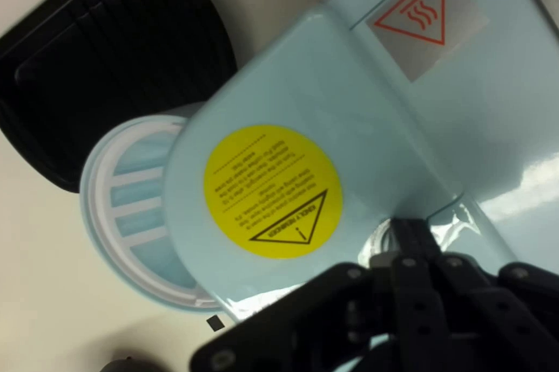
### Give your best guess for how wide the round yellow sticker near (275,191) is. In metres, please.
0.064 m

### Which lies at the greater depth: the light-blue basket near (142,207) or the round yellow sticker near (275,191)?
The light-blue basket

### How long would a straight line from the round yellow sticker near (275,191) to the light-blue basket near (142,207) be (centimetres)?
10.5 cm

